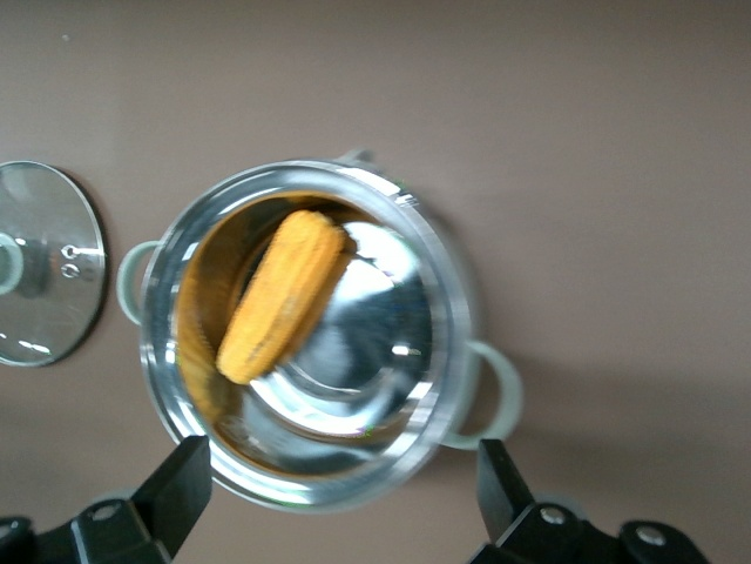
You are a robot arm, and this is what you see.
**Question:** Locate a pot and estimate the distance from the camera (millimeters).
**Answer:** 308,335, 389 mm

**Question:** Grasp planning: width of the corn in millimeters?
**Answer:** About 64 mm.

